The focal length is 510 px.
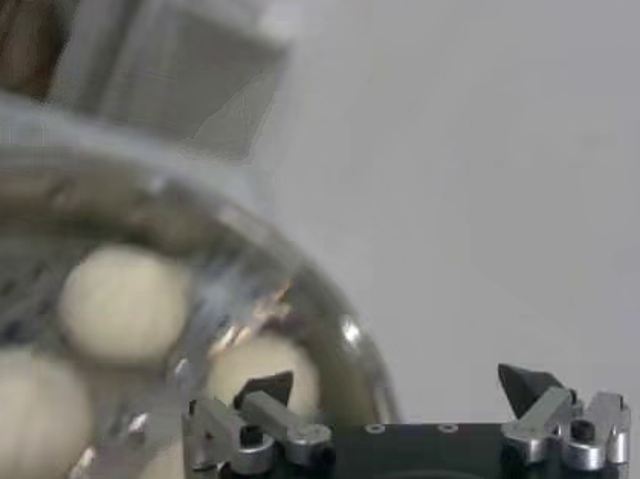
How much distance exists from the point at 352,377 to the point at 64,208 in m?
0.220

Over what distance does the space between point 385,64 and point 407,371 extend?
0.405 metres

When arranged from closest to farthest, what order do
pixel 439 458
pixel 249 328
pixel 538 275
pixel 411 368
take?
pixel 439 458 < pixel 249 328 < pixel 538 275 < pixel 411 368

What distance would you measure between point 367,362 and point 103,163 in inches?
8.49

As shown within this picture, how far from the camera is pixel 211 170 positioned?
0.837 meters

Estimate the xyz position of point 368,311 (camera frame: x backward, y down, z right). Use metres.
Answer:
(-0.631, 0.092, 0.063)

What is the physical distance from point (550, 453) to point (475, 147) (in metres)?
0.451

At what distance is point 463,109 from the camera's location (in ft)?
1.867

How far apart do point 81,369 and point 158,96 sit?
1075 millimetres

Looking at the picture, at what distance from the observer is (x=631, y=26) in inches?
17.15

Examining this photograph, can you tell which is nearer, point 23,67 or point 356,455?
point 356,455

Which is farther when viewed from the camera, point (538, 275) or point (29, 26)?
point (29, 26)

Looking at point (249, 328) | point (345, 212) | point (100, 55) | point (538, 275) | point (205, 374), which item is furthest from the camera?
point (100, 55)

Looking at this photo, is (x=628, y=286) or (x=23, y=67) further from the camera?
(x=23, y=67)

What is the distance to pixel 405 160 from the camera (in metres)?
0.626

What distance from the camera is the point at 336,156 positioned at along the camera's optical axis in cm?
73.2

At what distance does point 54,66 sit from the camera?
1.420m

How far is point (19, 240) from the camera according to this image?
34.5 cm

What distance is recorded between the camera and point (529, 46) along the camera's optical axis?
1.693 ft

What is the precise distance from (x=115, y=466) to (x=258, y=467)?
0.172 m

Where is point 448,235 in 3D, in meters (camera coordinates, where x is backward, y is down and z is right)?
(-0.557, -0.004, 0.145)

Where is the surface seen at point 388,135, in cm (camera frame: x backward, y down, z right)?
(-65.8, -13.6, 9.1)

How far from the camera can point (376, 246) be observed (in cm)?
64.1
